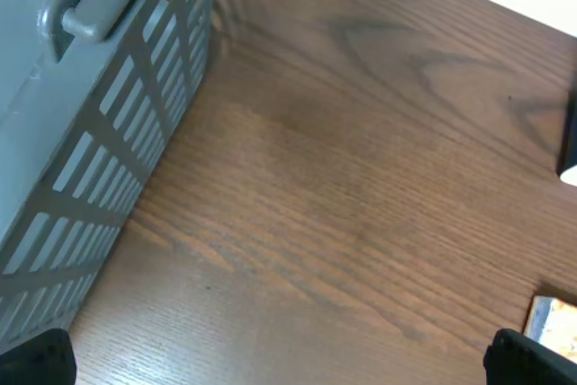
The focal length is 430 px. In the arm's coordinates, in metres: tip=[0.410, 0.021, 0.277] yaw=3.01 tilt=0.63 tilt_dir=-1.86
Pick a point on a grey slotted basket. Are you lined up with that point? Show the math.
Grey slotted basket: at (20, 301)
Spot straight below the gripper: (236, 296)
Offset right in the picture ≈ -0.101 m
Offset up in the picture ≈ 0.005 m
Picture right, in the arm's axes = (cos(yaw), sin(yaw)) = (cos(3.01), sin(3.01)) = (-0.991, 0.131)
Picture up, in the arm's axes = (-sin(yaw), cos(yaw)) = (-0.131, -0.991)
Move = offset right * picture right + offset up * picture up = -0.101 * (-0.991, 0.131) + 0.005 * (-0.131, -0.991) = (0.099, -0.018) m
Target = tip + move = (0.410, 0.021) + (0.099, -0.018) = (0.509, 0.003) m
Length of the move = sqrt(0.099^2 + (-0.018)^2) = 0.101 m
Lined up (within 0.02 m)? 0.101 >= 0.02, so no
